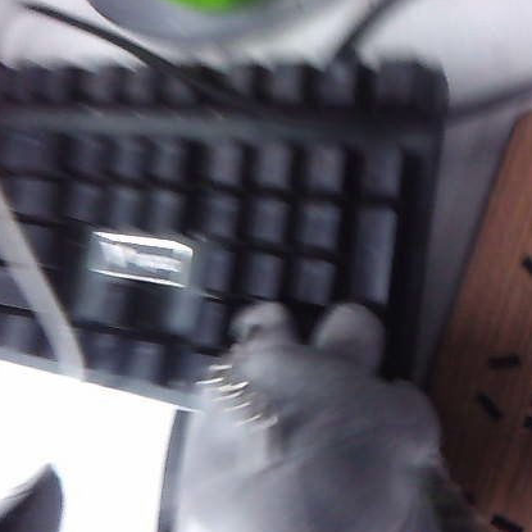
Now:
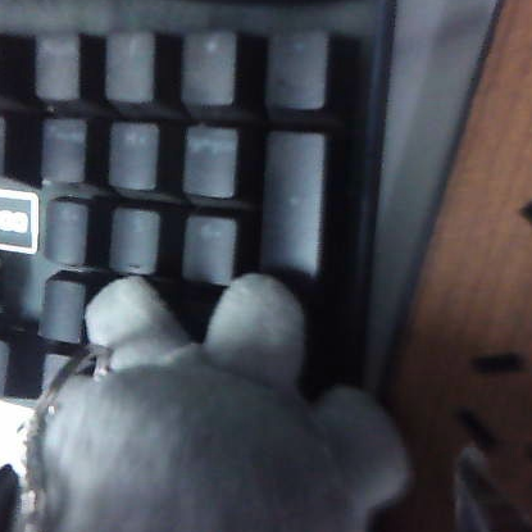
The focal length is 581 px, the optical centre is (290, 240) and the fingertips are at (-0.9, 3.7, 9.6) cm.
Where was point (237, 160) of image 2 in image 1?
[340, 226]
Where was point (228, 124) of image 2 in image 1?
[334, 203]
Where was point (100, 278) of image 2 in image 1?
[238, 301]
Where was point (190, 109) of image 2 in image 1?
[311, 193]
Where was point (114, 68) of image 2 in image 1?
[264, 167]
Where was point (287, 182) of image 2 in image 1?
[371, 240]
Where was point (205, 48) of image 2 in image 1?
[325, 157]
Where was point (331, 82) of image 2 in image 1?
[402, 180]
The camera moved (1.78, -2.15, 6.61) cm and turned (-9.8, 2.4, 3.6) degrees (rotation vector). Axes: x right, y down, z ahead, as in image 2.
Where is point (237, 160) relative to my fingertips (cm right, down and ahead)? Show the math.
Match in image 1: (340, 226)
Lens distortion: small
With the camera's turn undone = (340, 226) rotated by (9.8, -2.4, -3.6) degrees = (312, 123)
Shift in x = 312 - 237 = 75 px
Pixels from centre = 312 - 290 = 22 px
Depth = (focal length × move right - pixels from centre × move ahead) / shift = (581 × 1.78 - 22 × 6.61) / 75 = (1034.18 - 145.42) / 75 = 888.76 / 75 = 11.9 cm
Right of the camera = (x - centre x) × depth / focal length = (237 - 290) × 11.9 / 581 = -1.1 cm
Down from the camera = (y - centre y) × depth / focal length = (160 - 240) × 11.9 / 581 = -1.6 cm
Offset = (right, down, depth) - fingertips = (-1.1, -1.6, 11.9) - (-0.9, 3.7, 9.6) = (-0.2, -5.3, 2.3) cm
Would closing now pinch that exact spot? no
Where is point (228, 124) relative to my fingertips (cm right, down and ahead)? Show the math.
Match in image 1: (334, 203)
Lens distortion: small
With the camera's turn undone = (334, 203) rotated by (9.8, -2.4, -3.6) degrees = (305, 99)
Shift in x = 305 - 228 = 77 px
Pixels from centre = 305 - 290 = 15 px
Depth = (focal length × move right - pixels from centre × move ahead) / shift = (581 × 1.78 - 15 × 6.61) / 77 = (1034.18 - 99.15) / 77 = 935.03 / 77 = 12.1 cm
Right of the camera = (x - centre x) × depth / focal length = (228 - 290) × 12.1 / 581 = -1.3 cm
Down from the camera = (y - centre y) × depth / focal length = (124 - 240) × 12.1 / 581 = -2.4 cm
Offset = (right, down, depth) - fingertips = (-1.3, -2.4, 12.1) - (-0.9, 3.7, 9.6) = (-0.4, -6.1, 2.5) cm
Would closing now pinch that exact spot? no
